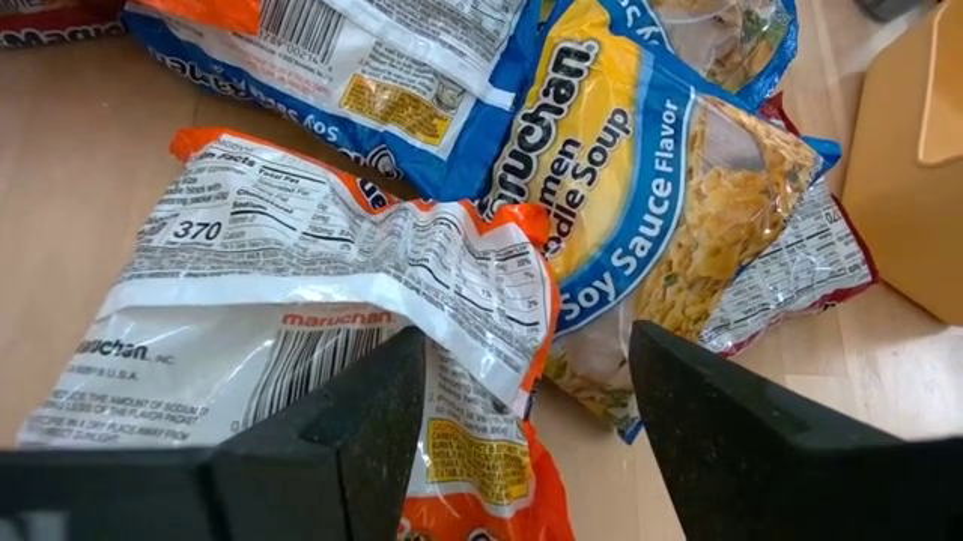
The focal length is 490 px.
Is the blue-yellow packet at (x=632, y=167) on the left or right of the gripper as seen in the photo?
right
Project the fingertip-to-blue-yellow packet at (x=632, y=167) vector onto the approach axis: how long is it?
63 mm
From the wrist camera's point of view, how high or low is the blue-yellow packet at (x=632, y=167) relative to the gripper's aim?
up by 31 mm
